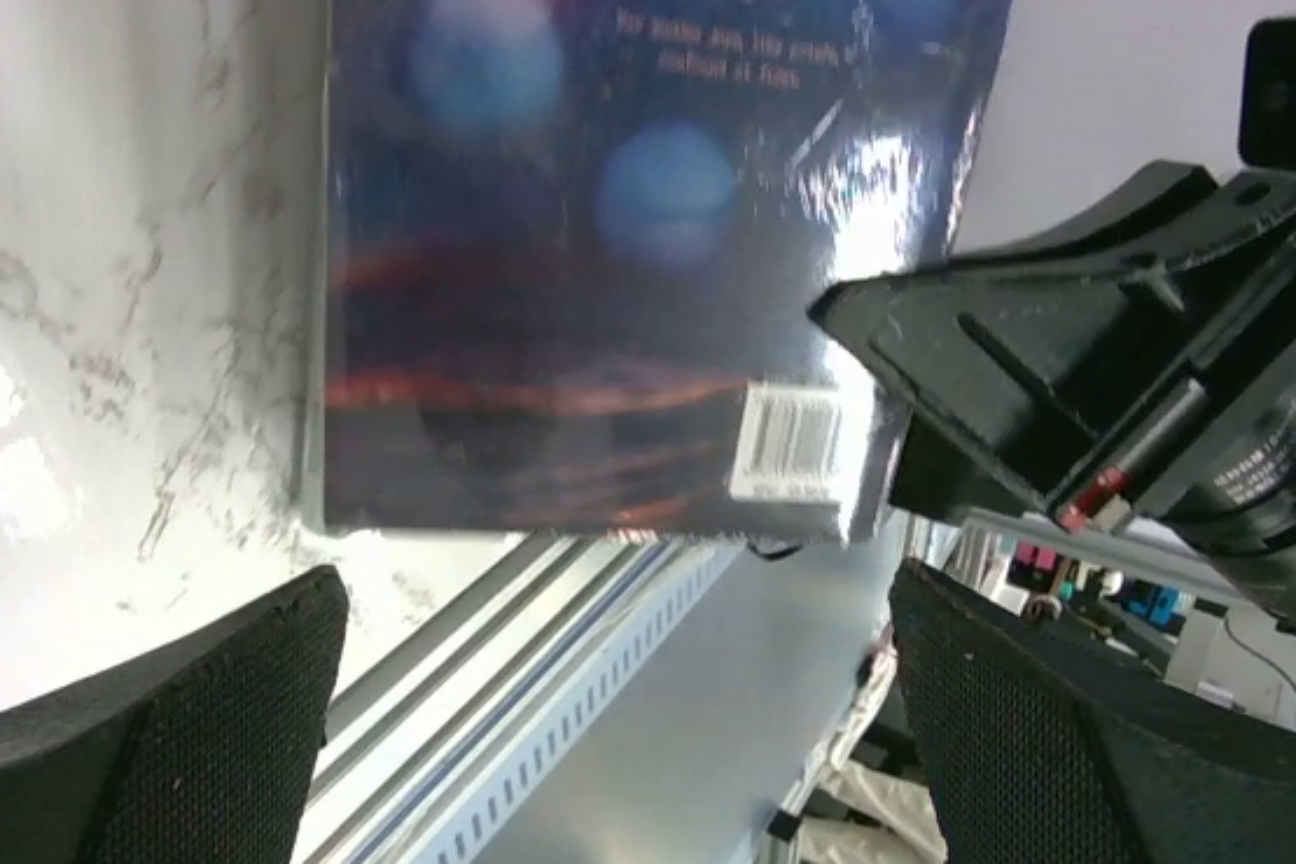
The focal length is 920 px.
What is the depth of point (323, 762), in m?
0.315
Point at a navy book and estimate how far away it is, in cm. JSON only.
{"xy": [631, 120], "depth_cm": 21.9}
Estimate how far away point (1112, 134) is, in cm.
67.6
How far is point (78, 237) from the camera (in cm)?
20.0
